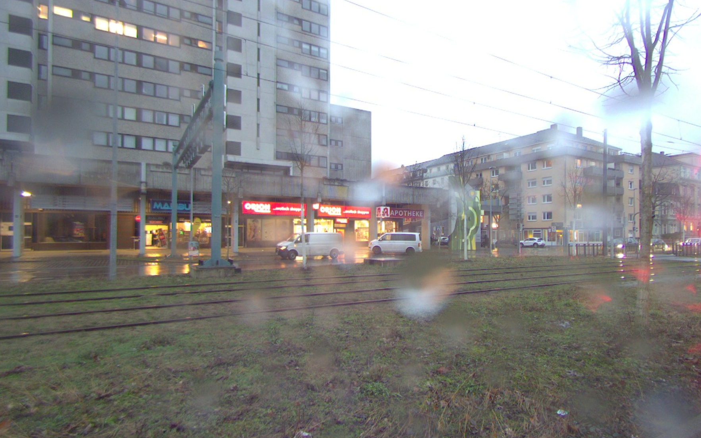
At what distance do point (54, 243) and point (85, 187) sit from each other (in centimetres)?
499

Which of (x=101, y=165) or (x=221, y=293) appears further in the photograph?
(x=101, y=165)

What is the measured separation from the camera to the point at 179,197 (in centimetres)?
3214

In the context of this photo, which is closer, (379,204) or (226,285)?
(226,285)

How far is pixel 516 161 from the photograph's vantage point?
232ft

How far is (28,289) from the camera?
932 centimetres

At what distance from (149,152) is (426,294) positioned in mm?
40813

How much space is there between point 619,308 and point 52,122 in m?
46.1

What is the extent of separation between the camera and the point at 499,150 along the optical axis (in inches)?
2895

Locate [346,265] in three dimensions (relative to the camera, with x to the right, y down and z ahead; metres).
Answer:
(-0.15, 1.89, 16.46)

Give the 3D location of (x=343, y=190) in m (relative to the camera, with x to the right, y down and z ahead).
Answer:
(-0.60, -2.60, 37.87)

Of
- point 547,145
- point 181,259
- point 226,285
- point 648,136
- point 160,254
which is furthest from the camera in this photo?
point 547,145

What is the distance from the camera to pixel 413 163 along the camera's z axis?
5426 centimetres

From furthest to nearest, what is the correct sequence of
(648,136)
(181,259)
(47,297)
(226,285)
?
(181,259)
(226,285)
(47,297)
(648,136)

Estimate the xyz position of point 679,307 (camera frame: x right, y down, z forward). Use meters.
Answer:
(6.14, 1.59, 7.11)

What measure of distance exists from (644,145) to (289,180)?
3124cm

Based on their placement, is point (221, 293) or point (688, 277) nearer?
point (221, 293)

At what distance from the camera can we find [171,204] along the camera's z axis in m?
26.6

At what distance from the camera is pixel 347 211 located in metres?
39.6

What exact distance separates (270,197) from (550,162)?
47.0 meters

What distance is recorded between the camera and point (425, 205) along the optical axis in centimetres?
4484

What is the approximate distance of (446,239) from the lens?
149 ft

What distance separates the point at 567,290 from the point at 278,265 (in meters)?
10.8
